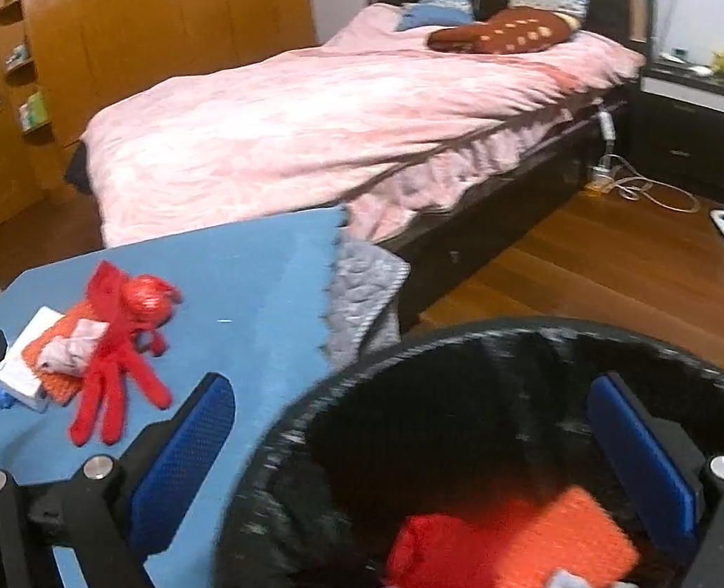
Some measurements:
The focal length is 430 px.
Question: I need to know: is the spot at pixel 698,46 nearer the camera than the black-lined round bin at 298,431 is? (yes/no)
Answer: no

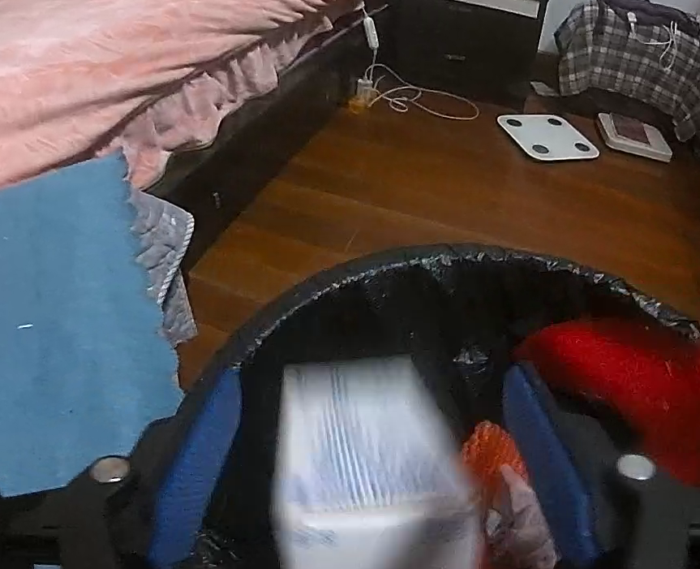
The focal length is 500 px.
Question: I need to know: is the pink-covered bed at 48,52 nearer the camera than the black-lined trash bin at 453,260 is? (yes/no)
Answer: no

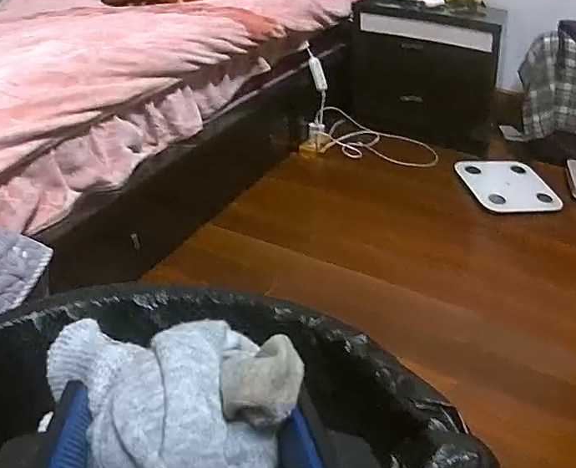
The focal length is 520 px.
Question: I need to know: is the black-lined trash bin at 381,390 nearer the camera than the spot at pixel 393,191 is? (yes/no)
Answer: yes

